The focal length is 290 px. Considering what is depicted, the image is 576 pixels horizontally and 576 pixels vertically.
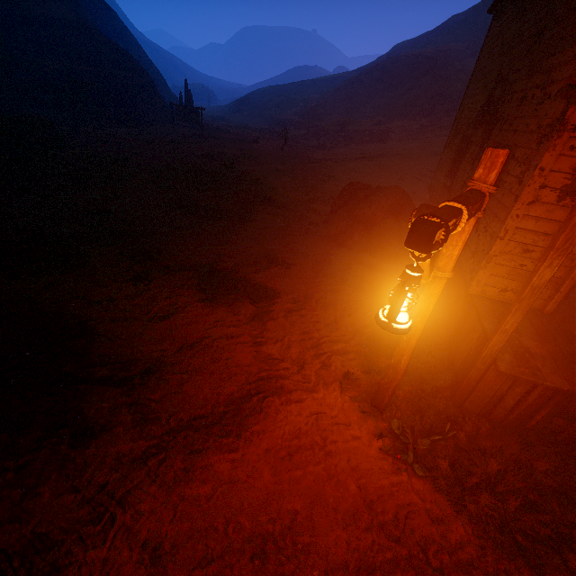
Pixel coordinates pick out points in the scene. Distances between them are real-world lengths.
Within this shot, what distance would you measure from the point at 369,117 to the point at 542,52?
35281 mm

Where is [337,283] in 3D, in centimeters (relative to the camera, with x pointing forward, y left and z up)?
(697, -121, 10)

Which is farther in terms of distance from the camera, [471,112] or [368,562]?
[471,112]

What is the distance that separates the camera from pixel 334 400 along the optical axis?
4.15 meters

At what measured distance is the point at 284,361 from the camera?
466 centimetres

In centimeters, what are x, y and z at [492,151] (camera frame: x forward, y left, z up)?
(231, -164, 109)

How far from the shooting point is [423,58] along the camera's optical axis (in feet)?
108

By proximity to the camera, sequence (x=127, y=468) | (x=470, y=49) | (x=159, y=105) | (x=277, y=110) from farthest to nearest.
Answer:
(x=277, y=110) > (x=470, y=49) > (x=159, y=105) > (x=127, y=468)

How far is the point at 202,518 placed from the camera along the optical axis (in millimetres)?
2822

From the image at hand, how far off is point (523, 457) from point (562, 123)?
4.26m

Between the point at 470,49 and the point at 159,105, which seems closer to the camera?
the point at 159,105

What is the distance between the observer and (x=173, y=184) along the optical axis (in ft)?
39.2

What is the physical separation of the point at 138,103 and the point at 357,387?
31.7 meters

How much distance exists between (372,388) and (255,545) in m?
2.50

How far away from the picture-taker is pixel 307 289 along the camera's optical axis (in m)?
6.59

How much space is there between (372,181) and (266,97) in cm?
4860

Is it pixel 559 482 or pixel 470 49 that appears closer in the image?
pixel 559 482

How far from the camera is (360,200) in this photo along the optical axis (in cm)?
912

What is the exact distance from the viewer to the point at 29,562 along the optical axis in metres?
2.43

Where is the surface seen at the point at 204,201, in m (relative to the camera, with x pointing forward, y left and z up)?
(10.99, 3.18, 3.31)

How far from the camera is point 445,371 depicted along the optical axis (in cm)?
475

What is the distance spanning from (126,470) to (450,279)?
7.12m

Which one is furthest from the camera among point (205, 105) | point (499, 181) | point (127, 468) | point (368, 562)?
point (205, 105)
